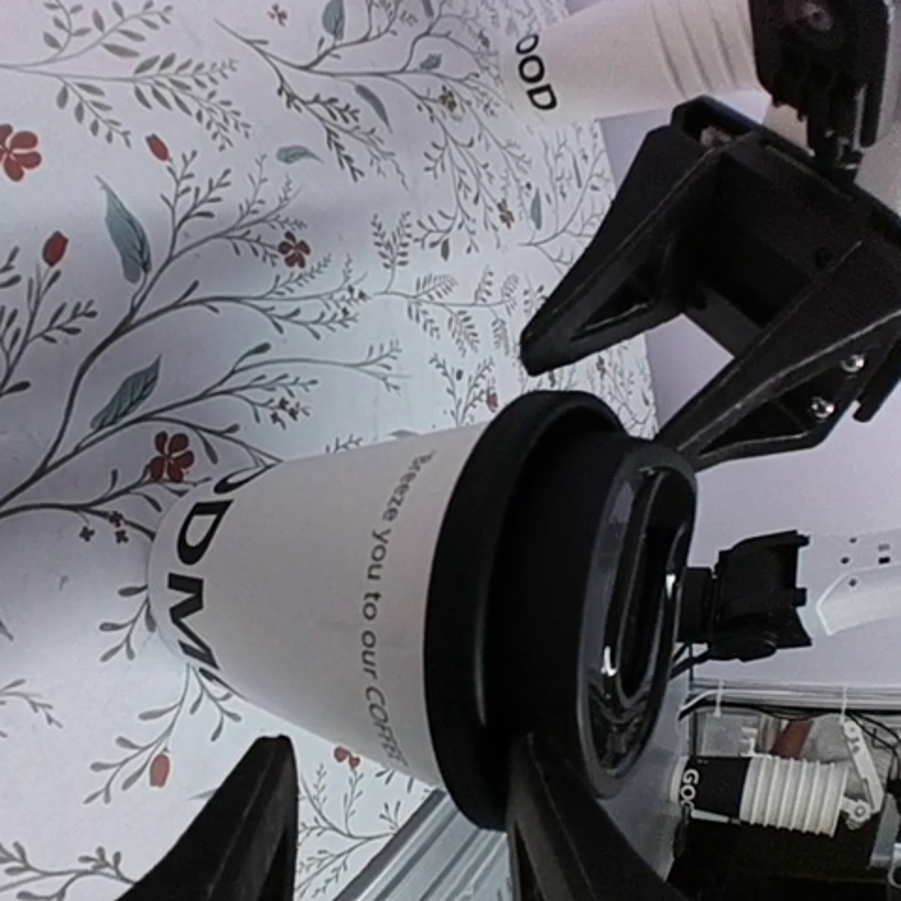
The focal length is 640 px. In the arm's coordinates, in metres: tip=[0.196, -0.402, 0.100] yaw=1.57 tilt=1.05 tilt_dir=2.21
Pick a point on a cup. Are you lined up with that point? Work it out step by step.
Cup: at (428, 599)
Where the gripper would land if lowered straight down: (402, 764)
Error right in the picture ≈ 0.002 m
Error up in the picture ≈ 0.027 m
Picture right, in the arm's axes = (cos(yaw), sin(yaw)) = (cos(1.57), sin(1.57)) = (0.001, 1.000)
Picture up, in the arm's axes = (-sin(yaw), cos(yaw)) = (-1.000, 0.001)
Move = error right × picture right + error up × picture up = 0.002 × (0.001, 1.000) + 0.027 × (-1.000, 0.001) = (-0.027, 0.002) m
Goal = tip + move = (0.196, -0.402) + (-0.027, 0.002) = (0.169, -0.400) m
Distance to move = √((-0.027)² + 0.002²) = 0.027 m
Lined up (within 0.02 m)? 0.027 ≥ 0.02, so no
